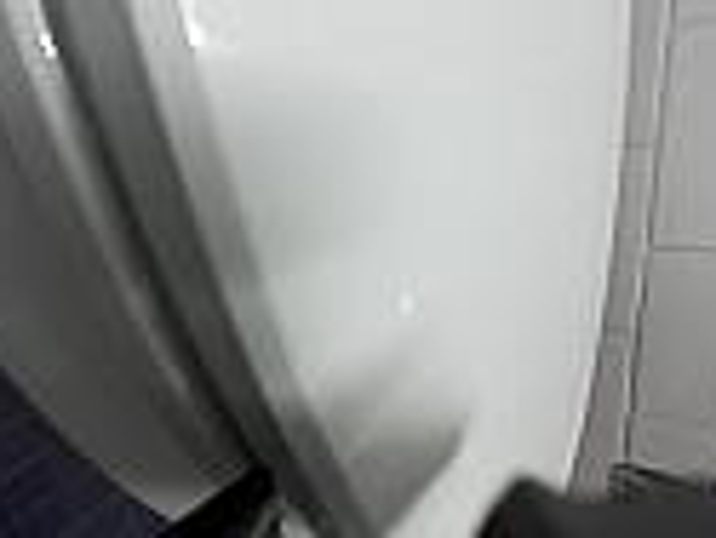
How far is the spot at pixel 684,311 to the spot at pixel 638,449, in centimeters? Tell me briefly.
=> It's about 14.7 cm.
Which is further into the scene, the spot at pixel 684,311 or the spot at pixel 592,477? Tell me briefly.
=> The spot at pixel 592,477, it's more distant.
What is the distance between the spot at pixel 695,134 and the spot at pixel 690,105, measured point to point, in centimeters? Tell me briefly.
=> Around 2.1 cm, point to point.
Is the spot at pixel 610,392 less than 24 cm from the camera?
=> No
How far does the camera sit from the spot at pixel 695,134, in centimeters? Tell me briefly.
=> Depth: 37.9 cm.
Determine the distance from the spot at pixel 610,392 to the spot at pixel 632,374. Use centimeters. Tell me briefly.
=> ~2.9 cm
